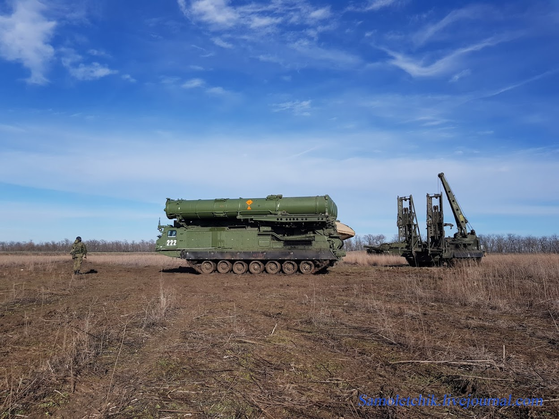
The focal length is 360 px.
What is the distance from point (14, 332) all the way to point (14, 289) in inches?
267

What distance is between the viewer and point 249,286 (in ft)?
42.8

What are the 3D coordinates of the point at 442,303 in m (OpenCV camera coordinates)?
(3.79, 2.19, 8.36)

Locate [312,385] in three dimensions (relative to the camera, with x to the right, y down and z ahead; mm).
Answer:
(329, 1747, 3566)

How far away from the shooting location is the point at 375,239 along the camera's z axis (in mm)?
63938

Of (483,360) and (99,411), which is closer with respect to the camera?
(99,411)

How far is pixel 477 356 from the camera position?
13.8 ft

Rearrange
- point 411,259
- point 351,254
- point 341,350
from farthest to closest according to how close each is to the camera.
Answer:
point 351,254 > point 411,259 > point 341,350

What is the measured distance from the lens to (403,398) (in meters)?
3.25

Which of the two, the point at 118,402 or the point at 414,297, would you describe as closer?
the point at 118,402

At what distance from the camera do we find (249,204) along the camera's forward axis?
18.1m

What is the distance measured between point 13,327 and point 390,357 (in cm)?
628

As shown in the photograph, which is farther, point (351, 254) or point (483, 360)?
point (351, 254)

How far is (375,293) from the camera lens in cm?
1013

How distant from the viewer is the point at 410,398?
326 cm

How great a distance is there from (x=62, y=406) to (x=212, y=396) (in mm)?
1298

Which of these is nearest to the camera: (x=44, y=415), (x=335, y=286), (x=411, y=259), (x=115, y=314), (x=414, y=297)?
(x=44, y=415)

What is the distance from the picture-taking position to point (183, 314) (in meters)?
7.34

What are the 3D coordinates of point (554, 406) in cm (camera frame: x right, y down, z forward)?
(230, 165, 300)

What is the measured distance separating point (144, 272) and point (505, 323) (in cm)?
1738

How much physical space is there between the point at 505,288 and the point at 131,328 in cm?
949

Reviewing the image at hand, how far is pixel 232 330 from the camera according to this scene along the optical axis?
5.75m

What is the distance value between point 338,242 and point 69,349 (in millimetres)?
14406
